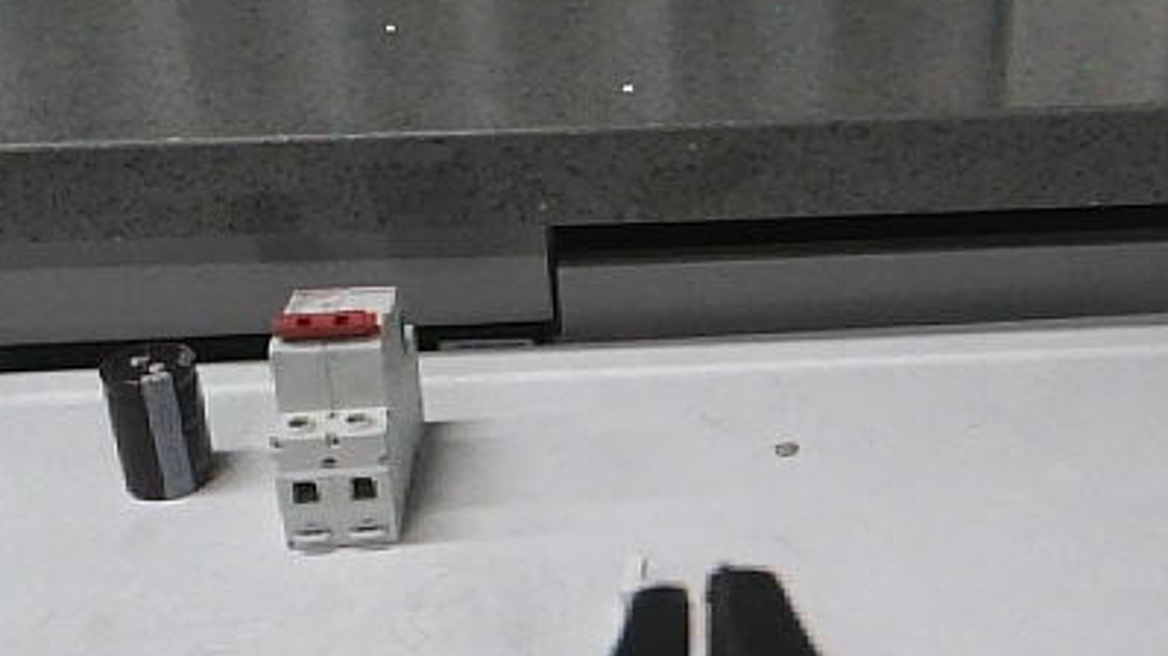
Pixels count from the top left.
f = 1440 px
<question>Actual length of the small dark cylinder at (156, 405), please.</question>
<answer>around 5.2 cm</answer>
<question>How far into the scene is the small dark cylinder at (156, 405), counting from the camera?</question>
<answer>47.5 cm or so.</answer>
